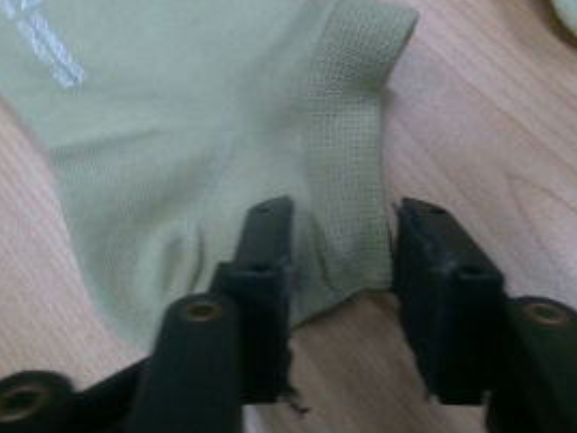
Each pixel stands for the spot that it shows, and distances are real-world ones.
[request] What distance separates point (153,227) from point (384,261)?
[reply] 5.0 cm
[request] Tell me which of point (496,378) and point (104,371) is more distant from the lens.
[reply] point (104,371)
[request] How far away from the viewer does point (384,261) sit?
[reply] 9.4 cm
